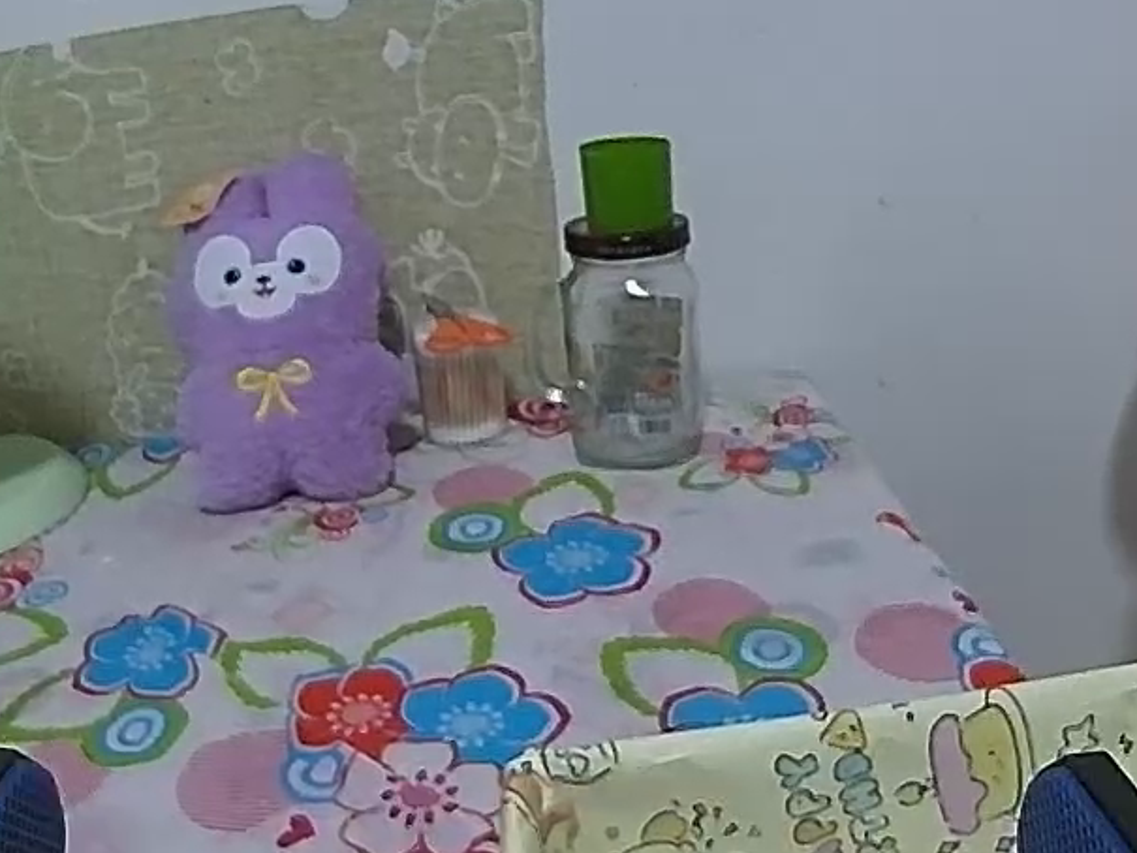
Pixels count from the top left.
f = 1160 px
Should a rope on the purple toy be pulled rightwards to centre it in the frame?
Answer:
Yes
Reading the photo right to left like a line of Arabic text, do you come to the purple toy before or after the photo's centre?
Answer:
After
